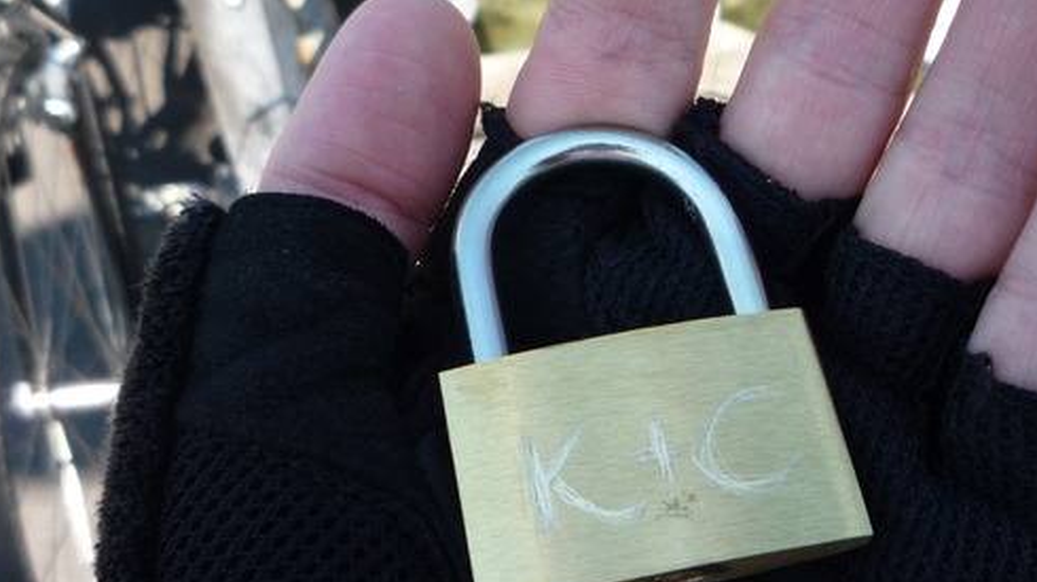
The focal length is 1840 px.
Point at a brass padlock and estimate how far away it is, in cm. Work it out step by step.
Pixel: (640, 422)
Opposite edges: (492, 168), (729, 574)
Size in the image = sqrt((729 - 492)**2 + (574 - 168)**2) = 470 px
Physical size ~ 4.7 cm
Depth = focal length * physical size / size in the image = 1840 * 4.7 / 470 = 18.4 cm
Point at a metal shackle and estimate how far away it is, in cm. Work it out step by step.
Pixel: (589, 155)
Opposite edges: (453, 235), (729, 202)
Size in the image = sqrt((729 - 453)**2 + (235 - 202)**2) = 278 px
Physical size ~ 3.0 cm
Depth = focal length * physical size / size in the image = 1840 * 3.0 / 278 = 19.9 cm
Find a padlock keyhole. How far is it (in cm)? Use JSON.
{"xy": [686, 578], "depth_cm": 18.4}
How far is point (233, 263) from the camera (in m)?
0.20
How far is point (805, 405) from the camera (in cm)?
18.8
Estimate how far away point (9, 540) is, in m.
0.29
